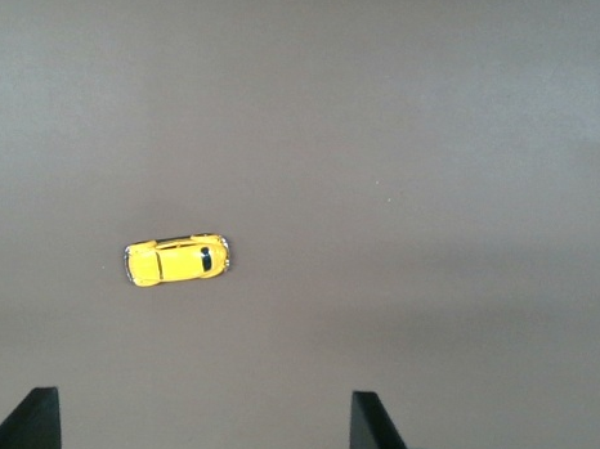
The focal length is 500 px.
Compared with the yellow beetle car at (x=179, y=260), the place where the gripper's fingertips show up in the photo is lower.
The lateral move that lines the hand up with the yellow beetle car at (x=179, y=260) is 51 mm left.
